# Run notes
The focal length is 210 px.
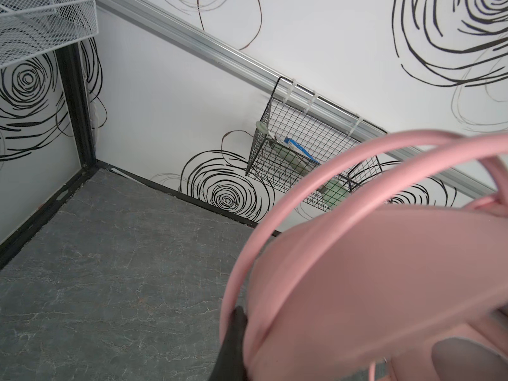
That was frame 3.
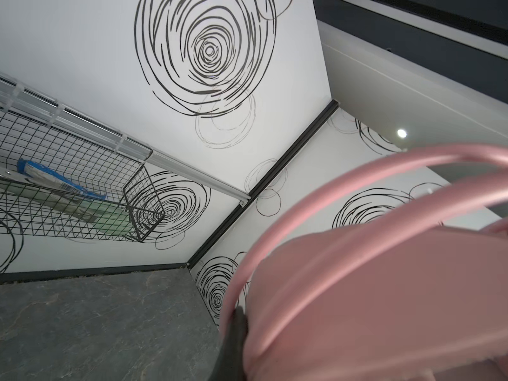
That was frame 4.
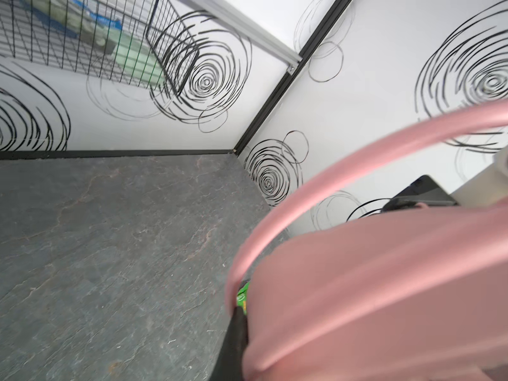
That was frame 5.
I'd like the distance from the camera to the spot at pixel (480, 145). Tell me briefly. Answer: Maybe 537 millimeters.
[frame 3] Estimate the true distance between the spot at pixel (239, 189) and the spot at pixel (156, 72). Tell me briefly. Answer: Just about 364 millimeters.
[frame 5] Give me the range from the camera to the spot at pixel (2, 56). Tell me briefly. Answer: It's about 353 millimeters away.
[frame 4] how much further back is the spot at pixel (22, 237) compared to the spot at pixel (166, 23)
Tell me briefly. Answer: That's about 95 millimeters.
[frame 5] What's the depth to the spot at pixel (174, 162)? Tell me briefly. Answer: Its depth is about 701 millimeters.
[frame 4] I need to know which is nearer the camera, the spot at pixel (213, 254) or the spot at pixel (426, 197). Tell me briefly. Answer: It looks like the spot at pixel (426, 197) is nearer.
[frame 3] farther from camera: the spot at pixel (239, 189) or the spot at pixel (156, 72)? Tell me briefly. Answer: The spot at pixel (239, 189), by depth.
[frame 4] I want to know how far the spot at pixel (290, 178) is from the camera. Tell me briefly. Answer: Depth: 914 millimeters.
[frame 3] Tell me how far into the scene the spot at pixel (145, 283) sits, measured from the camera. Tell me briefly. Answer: I'd say 487 millimeters.
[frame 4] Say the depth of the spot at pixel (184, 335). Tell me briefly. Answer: Its depth is about 714 millimeters.
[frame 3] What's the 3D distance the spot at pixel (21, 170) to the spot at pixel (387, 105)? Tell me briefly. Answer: roughly 797 millimeters
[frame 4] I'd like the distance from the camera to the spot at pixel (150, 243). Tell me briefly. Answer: About 772 millimeters from the camera.
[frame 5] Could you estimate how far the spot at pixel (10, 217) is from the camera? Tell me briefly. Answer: Roughly 376 millimeters from the viewpoint.
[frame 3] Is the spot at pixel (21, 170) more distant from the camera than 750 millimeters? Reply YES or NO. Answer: NO
